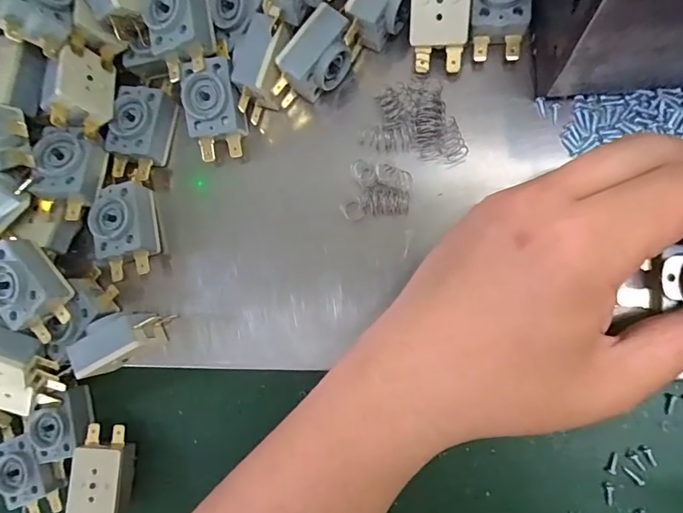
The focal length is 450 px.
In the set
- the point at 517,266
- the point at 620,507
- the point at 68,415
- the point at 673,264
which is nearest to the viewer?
the point at 517,266

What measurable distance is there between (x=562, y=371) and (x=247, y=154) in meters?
0.18

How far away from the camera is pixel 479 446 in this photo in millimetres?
222

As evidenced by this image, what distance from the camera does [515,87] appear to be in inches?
8.63

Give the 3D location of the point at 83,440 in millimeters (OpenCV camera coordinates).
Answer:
(-141, 101, 245)

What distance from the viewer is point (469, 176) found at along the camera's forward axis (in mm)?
219

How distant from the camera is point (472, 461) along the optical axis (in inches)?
8.72

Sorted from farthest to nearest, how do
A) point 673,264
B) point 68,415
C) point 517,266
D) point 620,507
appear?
1. point 68,415
2. point 620,507
3. point 673,264
4. point 517,266

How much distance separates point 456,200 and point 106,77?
19.1 cm

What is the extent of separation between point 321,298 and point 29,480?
19.5 centimetres

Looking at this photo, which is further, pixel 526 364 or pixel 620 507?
pixel 620 507

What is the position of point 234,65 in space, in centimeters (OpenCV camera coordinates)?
(-5.3, -9.4, 22.1)

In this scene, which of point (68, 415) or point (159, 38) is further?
point (68, 415)

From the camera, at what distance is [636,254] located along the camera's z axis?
129mm

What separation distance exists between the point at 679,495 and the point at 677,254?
0.12m

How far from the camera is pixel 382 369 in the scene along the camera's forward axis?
0.541 ft

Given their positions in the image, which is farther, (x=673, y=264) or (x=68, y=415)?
(x=68, y=415)

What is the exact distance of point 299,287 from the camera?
0.735ft

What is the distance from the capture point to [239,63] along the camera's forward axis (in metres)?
0.22

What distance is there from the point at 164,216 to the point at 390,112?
0.13 metres

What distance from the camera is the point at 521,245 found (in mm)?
139

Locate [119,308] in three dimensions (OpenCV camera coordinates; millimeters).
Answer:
(-117, 28, 237)

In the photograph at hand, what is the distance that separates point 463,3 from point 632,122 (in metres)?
0.09
